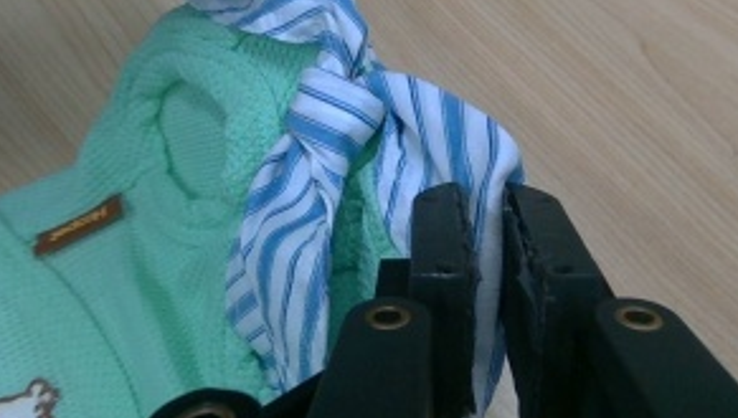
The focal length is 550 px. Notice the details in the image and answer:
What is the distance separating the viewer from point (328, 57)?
0.11 m

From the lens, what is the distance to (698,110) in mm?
191

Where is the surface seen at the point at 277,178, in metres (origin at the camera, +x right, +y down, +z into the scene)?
(-0.017, -0.006, 0.107)

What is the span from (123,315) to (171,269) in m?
0.02

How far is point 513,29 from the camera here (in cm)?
21.7

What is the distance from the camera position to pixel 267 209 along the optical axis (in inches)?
4.11

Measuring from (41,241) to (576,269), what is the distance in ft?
0.60

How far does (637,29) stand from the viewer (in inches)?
8.26

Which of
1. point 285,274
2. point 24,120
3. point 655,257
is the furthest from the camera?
point 24,120

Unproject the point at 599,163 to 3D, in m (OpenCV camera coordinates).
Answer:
(0.082, -0.016, 0.188)

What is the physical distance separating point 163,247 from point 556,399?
0.464 feet

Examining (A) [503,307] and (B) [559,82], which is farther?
(B) [559,82]

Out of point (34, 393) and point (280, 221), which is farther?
point (34, 393)

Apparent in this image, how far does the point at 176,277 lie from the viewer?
0.584ft

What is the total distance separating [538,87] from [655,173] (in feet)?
0.18

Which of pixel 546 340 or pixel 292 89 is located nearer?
pixel 546 340

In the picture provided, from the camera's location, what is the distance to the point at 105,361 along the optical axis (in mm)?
179

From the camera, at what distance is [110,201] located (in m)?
0.20

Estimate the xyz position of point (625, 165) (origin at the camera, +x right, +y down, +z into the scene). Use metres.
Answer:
(0.091, -0.015, 0.186)

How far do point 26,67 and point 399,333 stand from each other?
23.7 centimetres

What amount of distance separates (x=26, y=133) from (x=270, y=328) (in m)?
0.17

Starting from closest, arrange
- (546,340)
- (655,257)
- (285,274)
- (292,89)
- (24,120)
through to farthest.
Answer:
(546,340)
(285,274)
(292,89)
(655,257)
(24,120)

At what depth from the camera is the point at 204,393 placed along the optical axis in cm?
6.3
